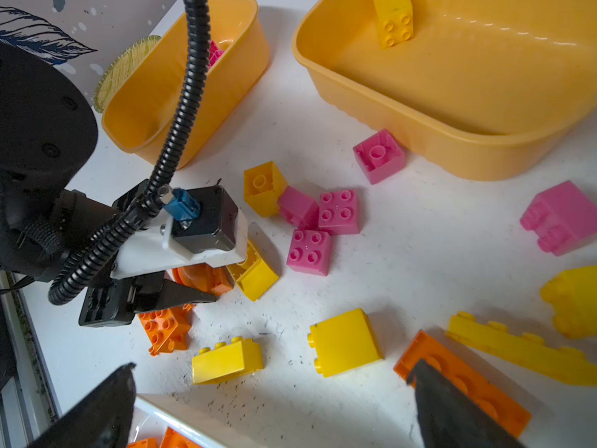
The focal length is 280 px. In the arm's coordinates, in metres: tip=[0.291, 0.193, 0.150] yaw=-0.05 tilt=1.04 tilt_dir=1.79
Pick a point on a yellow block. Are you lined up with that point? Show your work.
Yellow block: pixel (562, 364)
Going straight down, the gripper lands at: (351, 382)
Error right in the picture: about 0.114 m
Error up in the picture: about 0.007 m
Picture right, in the arm's axes = (cos(yaw), sin(yaw)) = (cos(-0.05), sin(-0.05)) = (0.999, -0.050)
Picture up, in the arm's axes = (-sin(yaw), cos(yaw)) = (0.050, 0.999)
Move = error right * picture right + error up * picture up = 0.114 * (0.999, -0.050) + 0.007 * (0.050, 0.999) = (0.114, 0.001) m
Target = tip + move = (0.291, 0.193) + (0.114, 0.001) = (0.405, 0.194) m
Distance to move = sqrt(0.114^2 + 0.001^2) = 0.114 m
Lined up (within 0.02 m)? 0.114 >= 0.02, so no
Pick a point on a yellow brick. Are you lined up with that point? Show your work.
Yellow brick: pixel (342, 339)
Going straight down, the gripper lands at: (351, 382)
Error right in the picture: about 0.004 m
Error up in the picture: about 0.023 m
Picture right, in the arm's axes = (cos(yaw), sin(yaw)) = (cos(-0.05), sin(-0.05)) = (0.999, -0.050)
Picture up, in the arm's axes = (-sin(yaw), cos(yaw)) = (0.050, 0.999)
Move = error right * picture right + error up * picture up = 0.004 * (0.999, -0.050) + 0.023 * (0.050, 0.999) = (0.005, 0.023) m
Target = tip + move = (0.291, 0.193) + (0.005, 0.023) = (0.296, 0.216) m
Distance to move = sqrt(0.005^2 + 0.023^2) = 0.024 m
Lined up (within 0.02 m)? 0.024 >= 0.02, so no
